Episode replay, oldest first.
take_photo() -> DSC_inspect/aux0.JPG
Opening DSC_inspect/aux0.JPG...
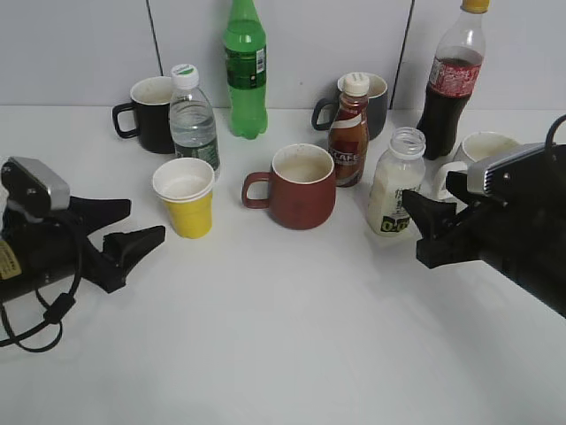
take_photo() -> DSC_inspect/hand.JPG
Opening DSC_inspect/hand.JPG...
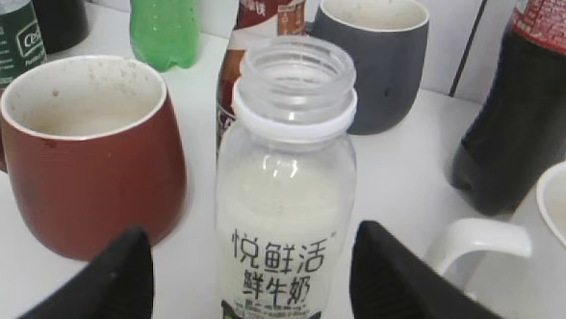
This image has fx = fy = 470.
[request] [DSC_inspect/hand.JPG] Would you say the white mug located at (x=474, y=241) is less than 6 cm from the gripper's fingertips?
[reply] no
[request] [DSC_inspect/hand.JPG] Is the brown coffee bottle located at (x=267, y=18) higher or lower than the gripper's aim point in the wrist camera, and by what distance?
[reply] up 4.3 cm
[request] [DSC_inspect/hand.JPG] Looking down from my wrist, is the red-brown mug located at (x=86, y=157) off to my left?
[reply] yes
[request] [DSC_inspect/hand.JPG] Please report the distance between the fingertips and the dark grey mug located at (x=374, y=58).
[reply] about 22.5 cm
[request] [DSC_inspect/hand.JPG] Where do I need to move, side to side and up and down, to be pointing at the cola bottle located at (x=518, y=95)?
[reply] right 14.2 cm, up 0.2 cm
